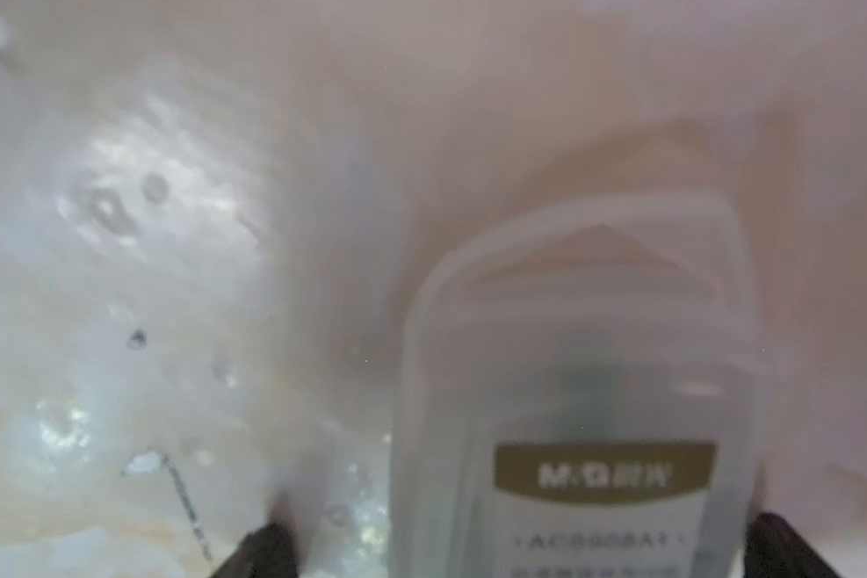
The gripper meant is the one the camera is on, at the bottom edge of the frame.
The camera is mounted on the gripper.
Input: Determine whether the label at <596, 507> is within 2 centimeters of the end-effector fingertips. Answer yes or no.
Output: no
